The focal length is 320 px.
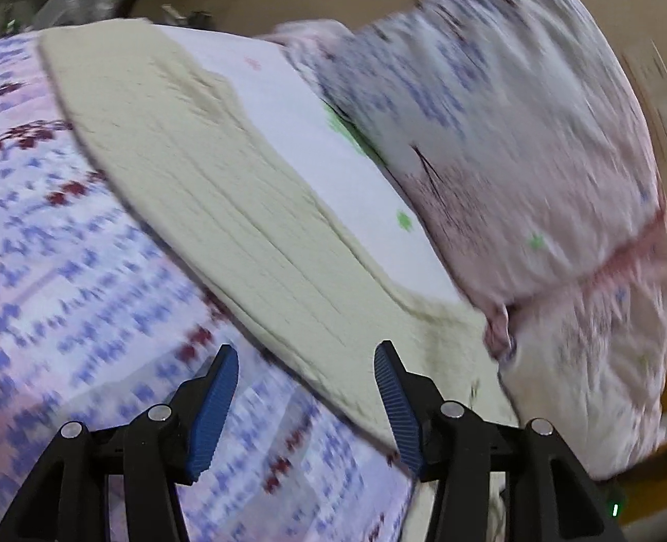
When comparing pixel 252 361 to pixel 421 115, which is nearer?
pixel 252 361

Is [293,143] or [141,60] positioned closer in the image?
[141,60]

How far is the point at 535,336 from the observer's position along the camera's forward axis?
38.4 centimetres

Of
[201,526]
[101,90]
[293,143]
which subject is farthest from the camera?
[293,143]

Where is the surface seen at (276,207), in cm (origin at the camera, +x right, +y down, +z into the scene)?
(-3.4, -3.9, 18.9)

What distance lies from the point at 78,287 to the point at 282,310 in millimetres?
99

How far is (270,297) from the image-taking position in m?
0.157

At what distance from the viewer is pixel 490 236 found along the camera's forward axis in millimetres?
326

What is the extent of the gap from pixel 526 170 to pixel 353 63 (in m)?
0.222

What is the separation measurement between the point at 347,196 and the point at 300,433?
18.7 centimetres

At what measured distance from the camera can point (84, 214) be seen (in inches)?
3.83

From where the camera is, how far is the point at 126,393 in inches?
3.49

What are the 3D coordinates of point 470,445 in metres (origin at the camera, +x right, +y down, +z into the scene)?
(0.033, 0.041, 0.062)

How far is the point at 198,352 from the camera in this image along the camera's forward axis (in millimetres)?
118

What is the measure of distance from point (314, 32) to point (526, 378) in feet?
1.834

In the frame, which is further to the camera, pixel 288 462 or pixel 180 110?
pixel 180 110

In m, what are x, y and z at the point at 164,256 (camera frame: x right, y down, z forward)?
(-0.071, -0.006, 0.122)

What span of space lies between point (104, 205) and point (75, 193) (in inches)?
0.59

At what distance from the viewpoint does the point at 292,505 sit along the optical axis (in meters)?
0.118

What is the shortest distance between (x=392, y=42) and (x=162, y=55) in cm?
24.6

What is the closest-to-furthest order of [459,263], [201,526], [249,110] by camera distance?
[201,526] → [249,110] → [459,263]

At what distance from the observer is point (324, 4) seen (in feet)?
1.161

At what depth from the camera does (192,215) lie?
0.459 ft
